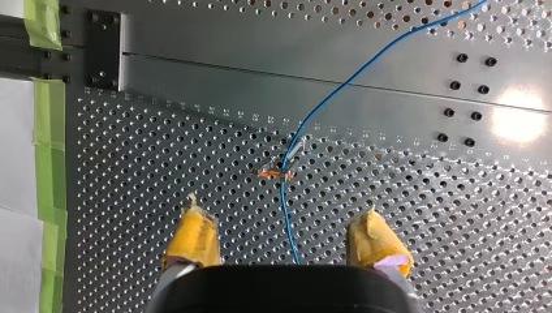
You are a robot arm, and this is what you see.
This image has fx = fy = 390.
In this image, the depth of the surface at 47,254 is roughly 61.9 centimetres.
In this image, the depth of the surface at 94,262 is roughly 60.4 centimetres.
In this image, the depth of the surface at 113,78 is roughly 52.2 centimetres.
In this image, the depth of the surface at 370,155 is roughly 48.4 centimetres.
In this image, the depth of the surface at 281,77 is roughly 48.3 centimetres.
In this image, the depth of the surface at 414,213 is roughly 48.9 centimetres.
